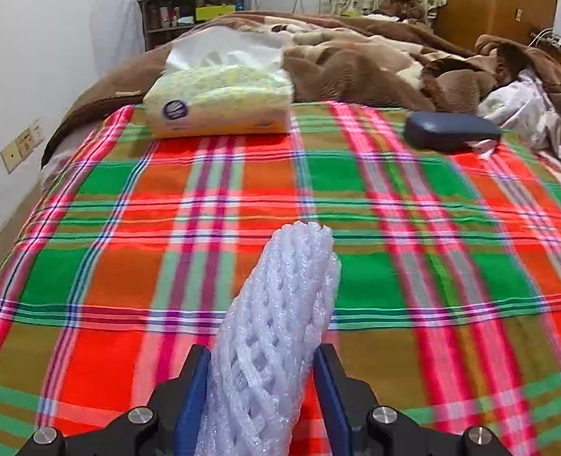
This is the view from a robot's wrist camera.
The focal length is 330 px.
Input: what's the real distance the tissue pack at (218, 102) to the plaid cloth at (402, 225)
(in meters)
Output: 0.187 m
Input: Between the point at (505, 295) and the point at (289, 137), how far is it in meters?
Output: 0.228 m
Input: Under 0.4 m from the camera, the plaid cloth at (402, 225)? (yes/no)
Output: Yes
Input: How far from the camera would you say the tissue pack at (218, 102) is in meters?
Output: 0.278 m
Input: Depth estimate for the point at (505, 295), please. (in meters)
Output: 0.176 m
